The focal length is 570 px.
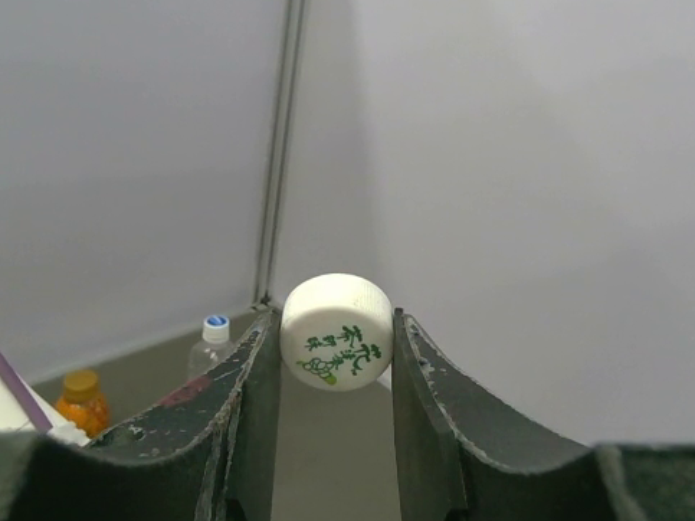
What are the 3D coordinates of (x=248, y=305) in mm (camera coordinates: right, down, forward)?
(-208, 95, 1192)

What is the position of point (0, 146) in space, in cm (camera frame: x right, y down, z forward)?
(-45.7, -15.1, 73.8)

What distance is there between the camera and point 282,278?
1.163 metres

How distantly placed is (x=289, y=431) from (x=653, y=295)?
0.526m

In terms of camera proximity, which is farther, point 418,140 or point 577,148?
point 418,140

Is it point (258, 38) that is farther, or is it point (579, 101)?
point (258, 38)

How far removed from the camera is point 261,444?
8.8 cm

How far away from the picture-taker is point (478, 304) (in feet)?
2.794

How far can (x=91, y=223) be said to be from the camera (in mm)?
873

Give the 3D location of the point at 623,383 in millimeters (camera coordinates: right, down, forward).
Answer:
(357, 159, 723)

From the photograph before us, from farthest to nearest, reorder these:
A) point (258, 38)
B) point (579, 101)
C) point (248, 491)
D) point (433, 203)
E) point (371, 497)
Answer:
point (258, 38) → point (433, 203) → point (371, 497) → point (579, 101) → point (248, 491)

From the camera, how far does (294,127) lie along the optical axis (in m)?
1.045

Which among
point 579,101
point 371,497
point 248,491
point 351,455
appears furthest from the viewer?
point 351,455

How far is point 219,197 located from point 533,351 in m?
0.599

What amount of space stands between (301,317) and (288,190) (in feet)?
3.208

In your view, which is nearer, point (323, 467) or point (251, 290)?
point (323, 467)

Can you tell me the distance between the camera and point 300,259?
3.655 ft

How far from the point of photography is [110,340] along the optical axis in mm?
985

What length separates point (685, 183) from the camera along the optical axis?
2.055ft

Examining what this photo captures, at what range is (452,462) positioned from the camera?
0.059m

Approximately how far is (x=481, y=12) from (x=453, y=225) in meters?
0.300

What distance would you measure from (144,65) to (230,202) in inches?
11.80

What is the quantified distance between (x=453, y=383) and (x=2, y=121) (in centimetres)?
81.0
